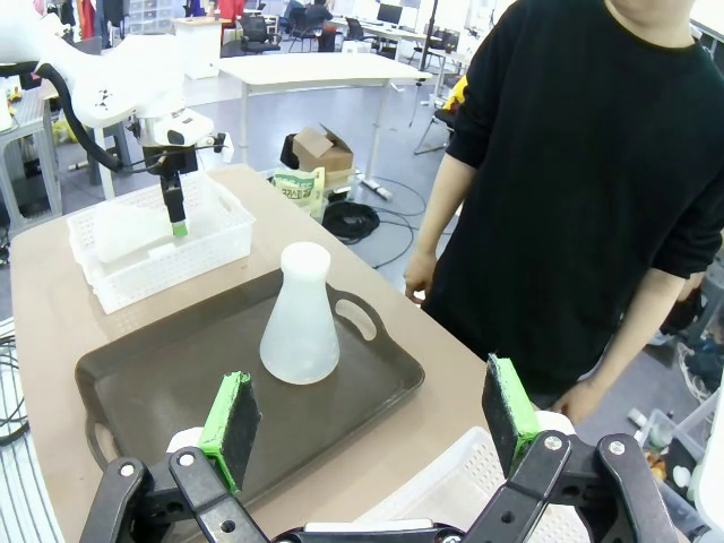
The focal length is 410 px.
1. Let me know the depth of the spot at (713, 351). [m] Leave out the unit.
1.67
2. What depth does the camera see the spot at (342, 74) at in m? Leave out the unit.
1.90
3. Guess how far the spot at (371, 32) is from the lens. [m] Leave out the unit.
5.75
4. Along the viewing direction, how far away is the spot at (136, 188) in m? Leave out the unit.
2.44
5. Distance of the spot at (493, 58) relative to the spot at (342, 74) in m? Leave out the unit.
1.60
6. Tell me the distance between the camera and the spot at (25, 132). [m] Leave out the unit.
1.42
7. If I'm looking through this camera, how far away is the spot at (212, 397) in m? Leave out the unit.
0.47
8. camera to the spot at (493, 58) distance pls
[m] Leave out the unit.
0.51
